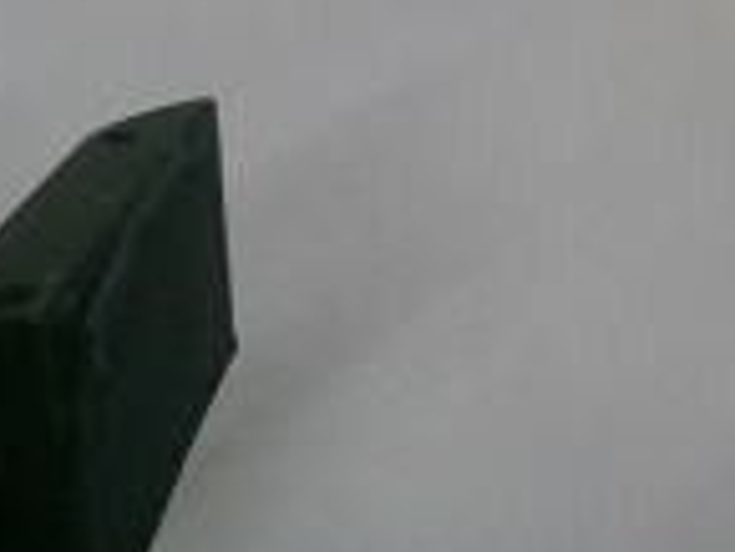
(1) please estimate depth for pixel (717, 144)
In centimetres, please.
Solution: Roughly 19.0 centimetres from the viewpoint.
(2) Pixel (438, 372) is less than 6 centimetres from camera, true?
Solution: No.
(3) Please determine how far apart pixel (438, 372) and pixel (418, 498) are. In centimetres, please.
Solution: About 1.8 centimetres apart.
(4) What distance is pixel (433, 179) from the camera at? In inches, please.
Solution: About 6.6 inches.
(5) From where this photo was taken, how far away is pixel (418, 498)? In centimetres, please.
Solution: It's roughly 14.9 centimetres from the lens.
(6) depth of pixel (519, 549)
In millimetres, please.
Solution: Maybe 151 millimetres.
